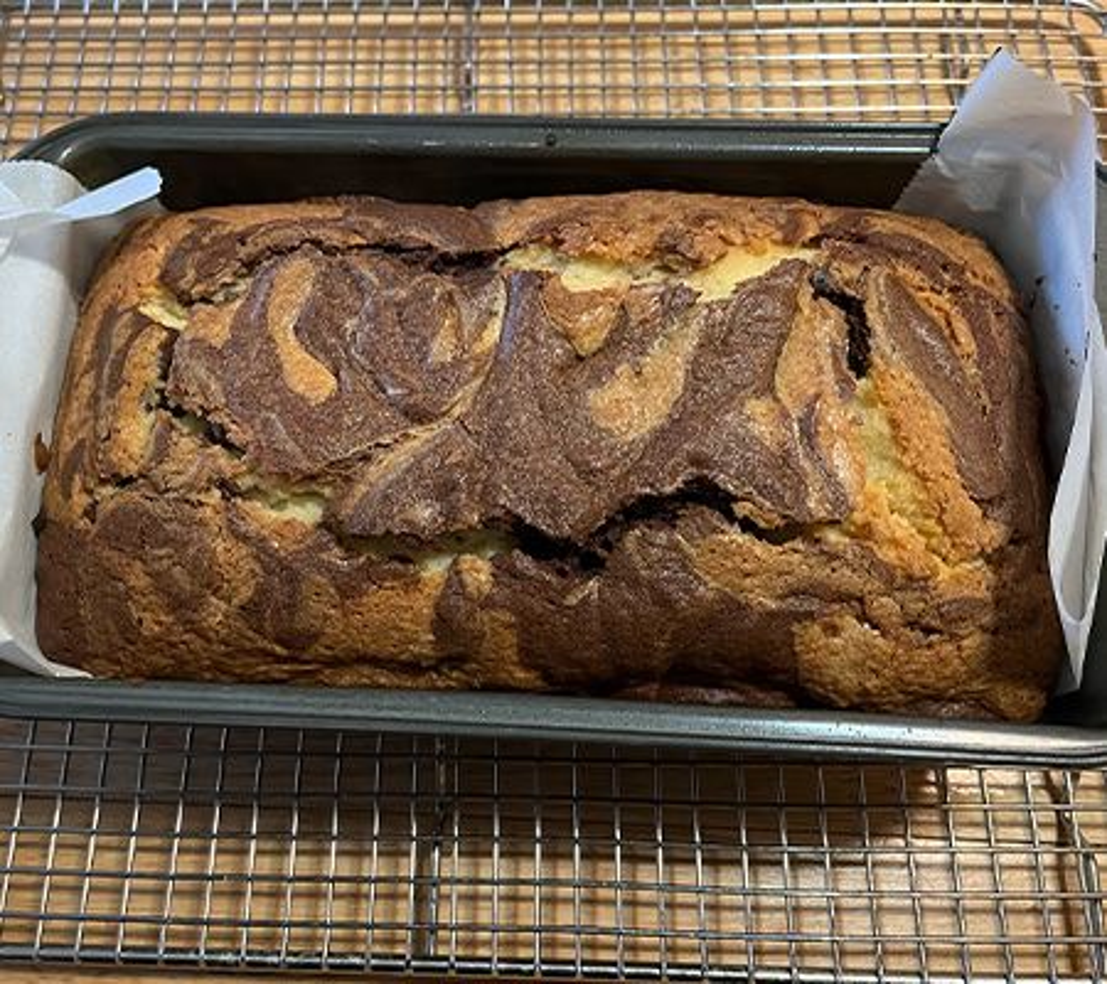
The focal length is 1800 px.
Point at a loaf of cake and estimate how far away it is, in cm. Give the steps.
Location: (554, 458)
Edges: (52, 436), (1041, 473)
Size in the image = sqrt((1041 - 52)**2 + (473 - 436)**2) = 990 px
Physical size ~ 22.0 cm
Distance = focal length * physical size / size in the image = 1800 * 22.0 / 990 = 40.0 cm
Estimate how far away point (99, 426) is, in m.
0.412
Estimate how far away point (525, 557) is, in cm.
39.7
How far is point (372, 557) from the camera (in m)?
0.399
